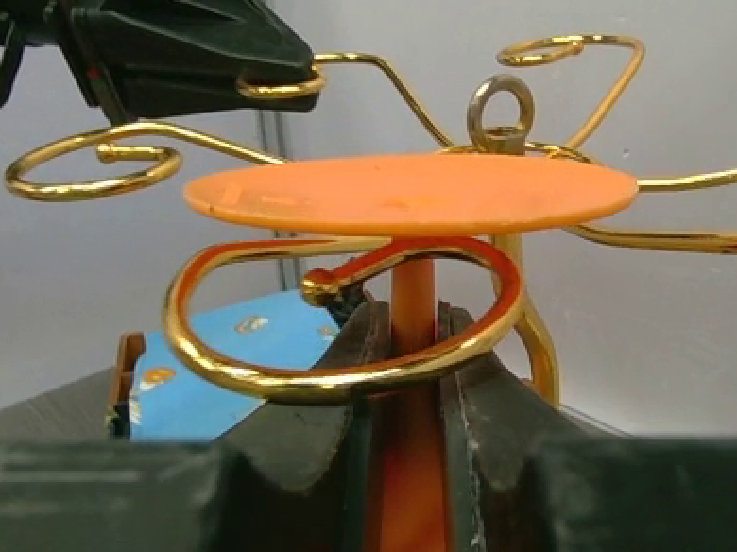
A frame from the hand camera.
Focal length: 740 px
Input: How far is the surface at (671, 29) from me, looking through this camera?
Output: 49.5cm
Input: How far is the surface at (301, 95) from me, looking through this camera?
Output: 28.3cm
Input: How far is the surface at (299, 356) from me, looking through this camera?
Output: 62.0cm
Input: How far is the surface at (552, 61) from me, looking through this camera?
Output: 57.1cm
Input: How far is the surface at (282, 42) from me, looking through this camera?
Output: 28.4cm
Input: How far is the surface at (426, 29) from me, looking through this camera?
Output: 68.0cm
